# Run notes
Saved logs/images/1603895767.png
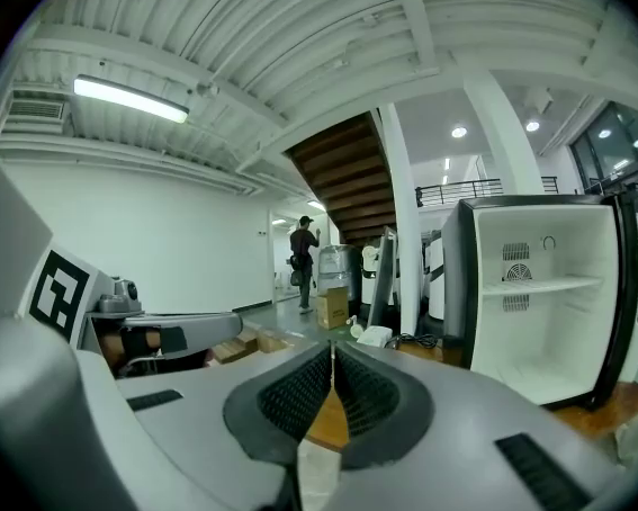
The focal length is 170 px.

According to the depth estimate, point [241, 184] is 331cm from the camera.
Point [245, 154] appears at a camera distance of 293cm.
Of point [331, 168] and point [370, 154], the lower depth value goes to point [370, 154].
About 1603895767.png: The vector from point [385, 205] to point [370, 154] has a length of 105cm.
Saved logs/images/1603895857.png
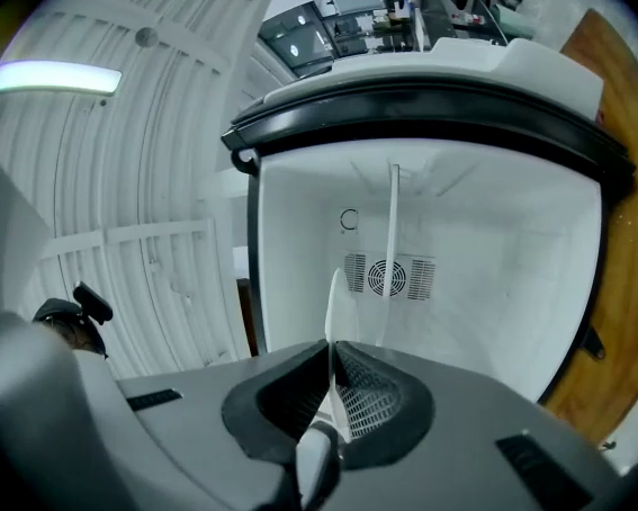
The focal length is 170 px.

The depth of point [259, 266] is 25cm.
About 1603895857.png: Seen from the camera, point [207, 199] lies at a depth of 196cm.
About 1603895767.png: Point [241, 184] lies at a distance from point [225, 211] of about 75cm.
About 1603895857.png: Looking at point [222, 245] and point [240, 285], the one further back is point [240, 285].
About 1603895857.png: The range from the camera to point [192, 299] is 201cm.
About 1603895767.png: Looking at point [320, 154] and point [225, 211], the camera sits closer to point [320, 154].
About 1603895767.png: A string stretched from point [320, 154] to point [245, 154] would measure 145cm.
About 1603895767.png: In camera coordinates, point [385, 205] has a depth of 319cm.
